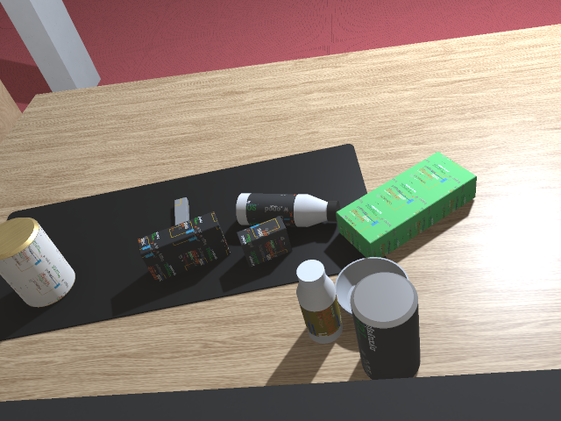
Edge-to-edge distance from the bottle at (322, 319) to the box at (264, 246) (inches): 4 inches
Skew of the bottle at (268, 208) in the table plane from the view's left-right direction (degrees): 14 deg
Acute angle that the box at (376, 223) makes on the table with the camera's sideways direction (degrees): 31 deg
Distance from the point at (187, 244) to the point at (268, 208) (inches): 5 inches
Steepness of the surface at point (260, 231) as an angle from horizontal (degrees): 0 deg
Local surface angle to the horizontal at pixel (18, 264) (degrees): 90 deg
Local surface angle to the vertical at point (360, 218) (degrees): 90 deg
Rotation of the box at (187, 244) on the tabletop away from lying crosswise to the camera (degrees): 18 deg
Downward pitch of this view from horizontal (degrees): 43 deg
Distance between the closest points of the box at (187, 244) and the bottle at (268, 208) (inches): 1 inch
